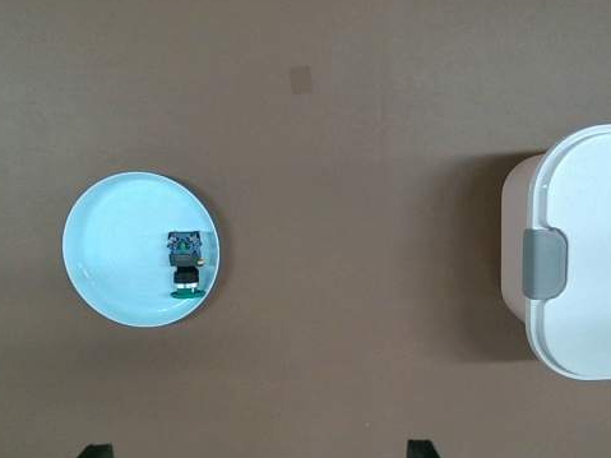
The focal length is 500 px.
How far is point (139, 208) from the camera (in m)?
0.59
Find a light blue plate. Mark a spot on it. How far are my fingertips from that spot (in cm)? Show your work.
Where the fingertips would meet: pixel (263, 450), depth: about 16.4 cm
Light blue plate: pixel (121, 220), depth: about 58.9 cm
Forward = object depth - fingertip depth = 58.9 - 16.4 = 42.5 cm
Right of the fingertips: about -19.6 cm
Down from the fingertips: about -11.4 cm
Total distance = sqrt(forward^2 + right^2 + down^2) = sqrt(42.5^2 + (-19.6)^2 + (-11.4)^2) = 48.2 cm
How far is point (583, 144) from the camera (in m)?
0.42
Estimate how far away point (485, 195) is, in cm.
58.5
